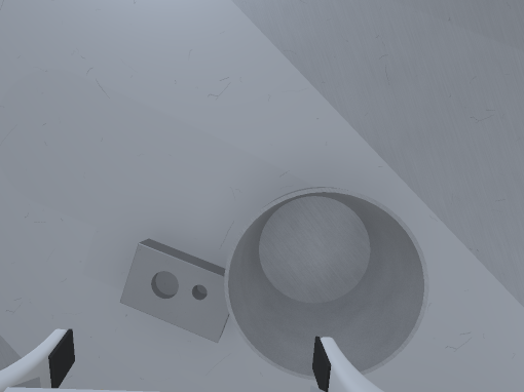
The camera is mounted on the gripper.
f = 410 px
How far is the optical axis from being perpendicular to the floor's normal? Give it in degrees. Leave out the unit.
85
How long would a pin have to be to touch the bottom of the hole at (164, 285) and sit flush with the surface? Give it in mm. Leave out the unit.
9
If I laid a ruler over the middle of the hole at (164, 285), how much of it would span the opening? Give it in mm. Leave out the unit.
18
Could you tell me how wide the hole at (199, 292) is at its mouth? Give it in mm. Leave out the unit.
10
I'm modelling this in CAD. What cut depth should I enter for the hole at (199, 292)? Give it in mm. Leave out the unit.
14
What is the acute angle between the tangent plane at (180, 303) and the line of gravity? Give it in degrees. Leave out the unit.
90
